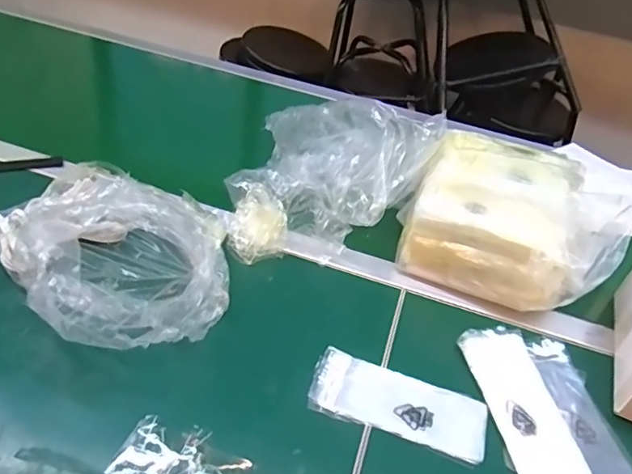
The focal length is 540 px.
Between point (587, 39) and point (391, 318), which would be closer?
point (391, 318)

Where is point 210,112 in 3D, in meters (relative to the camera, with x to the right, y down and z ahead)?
(-0.449, -0.533, 2.280)

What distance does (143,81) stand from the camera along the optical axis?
2.04 m

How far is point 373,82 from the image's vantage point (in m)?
1.69

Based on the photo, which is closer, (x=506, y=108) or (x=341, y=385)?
(x=341, y=385)

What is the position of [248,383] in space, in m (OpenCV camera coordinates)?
(-0.069, 0.149, 0.555)

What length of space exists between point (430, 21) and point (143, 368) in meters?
1.35

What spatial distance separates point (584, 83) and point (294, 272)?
163.9 centimetres

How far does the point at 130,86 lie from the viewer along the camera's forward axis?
2026mm

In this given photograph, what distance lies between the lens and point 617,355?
2.056 ft

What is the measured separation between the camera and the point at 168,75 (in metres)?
2.10

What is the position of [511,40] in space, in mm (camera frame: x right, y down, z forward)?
(589, -596, 1628)

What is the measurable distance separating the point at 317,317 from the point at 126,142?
1815mm

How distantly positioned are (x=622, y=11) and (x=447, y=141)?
1.37 metres

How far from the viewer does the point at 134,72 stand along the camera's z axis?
2.00 meters

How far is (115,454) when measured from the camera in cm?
47.8

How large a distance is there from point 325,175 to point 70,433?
1.376 feet

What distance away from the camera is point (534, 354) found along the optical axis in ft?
2.03

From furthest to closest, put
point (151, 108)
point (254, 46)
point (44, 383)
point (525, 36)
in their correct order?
point (151, 108), point (254, 46), point (525, 36), point (44, 383)

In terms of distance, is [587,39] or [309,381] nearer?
[309,381]

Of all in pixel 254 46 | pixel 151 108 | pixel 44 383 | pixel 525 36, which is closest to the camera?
pixel 44 383

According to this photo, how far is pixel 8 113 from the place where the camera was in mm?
1411

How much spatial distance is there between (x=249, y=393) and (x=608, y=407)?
0.38m
